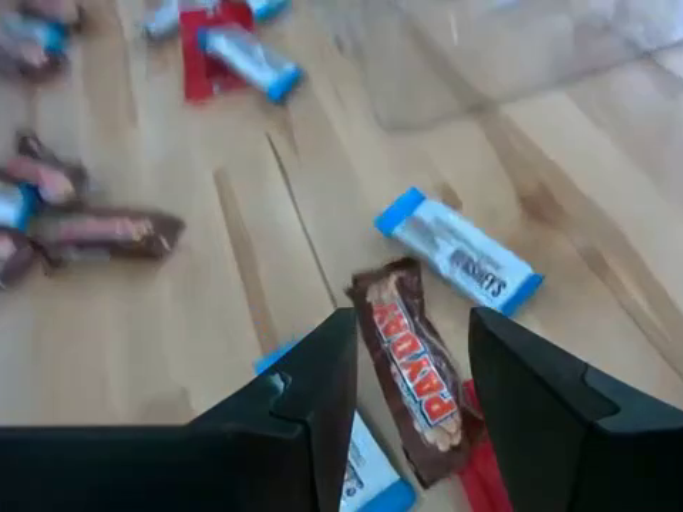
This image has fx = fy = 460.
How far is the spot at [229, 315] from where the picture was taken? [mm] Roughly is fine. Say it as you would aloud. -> two hundred sixty-four millimetres
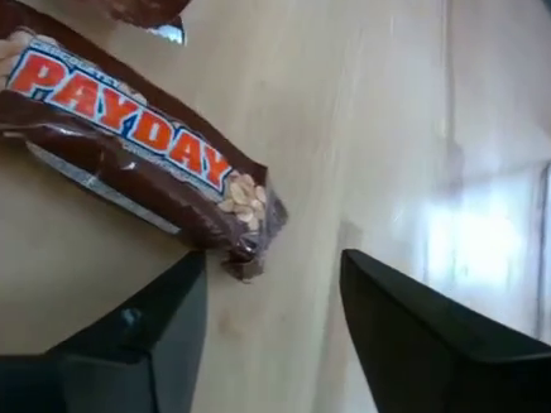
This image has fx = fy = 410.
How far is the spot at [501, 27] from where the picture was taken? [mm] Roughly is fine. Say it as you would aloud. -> two hundred sixty-six millimetres
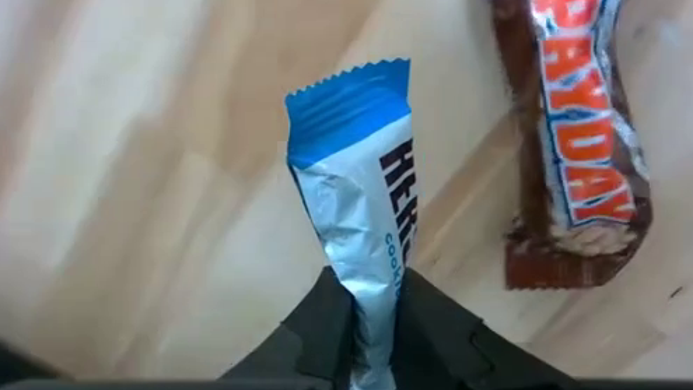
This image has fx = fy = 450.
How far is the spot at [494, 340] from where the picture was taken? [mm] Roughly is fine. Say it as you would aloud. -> seventy millimetres
